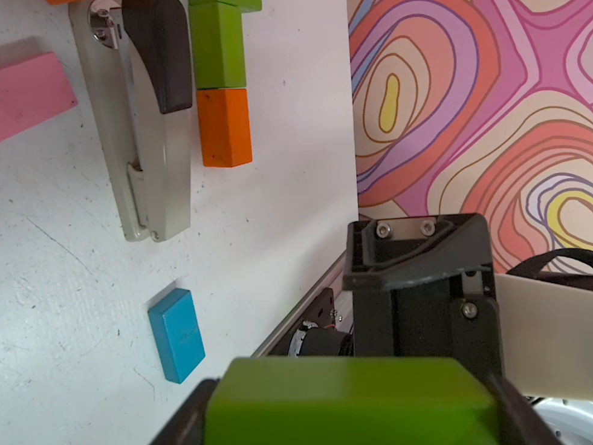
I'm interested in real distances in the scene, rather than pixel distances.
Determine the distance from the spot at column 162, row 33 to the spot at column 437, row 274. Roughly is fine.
Approximately 8 inches
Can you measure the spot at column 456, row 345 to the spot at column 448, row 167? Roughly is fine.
Approximately 20 inches
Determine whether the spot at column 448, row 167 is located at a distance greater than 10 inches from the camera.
Yes
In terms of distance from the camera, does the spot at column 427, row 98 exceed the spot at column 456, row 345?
Yes
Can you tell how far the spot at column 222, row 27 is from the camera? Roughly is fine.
Approximately 12 inches
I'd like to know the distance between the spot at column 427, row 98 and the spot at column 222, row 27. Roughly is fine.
Approximately 17 inches
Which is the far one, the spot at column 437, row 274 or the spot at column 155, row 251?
The spot at column 155, row 251
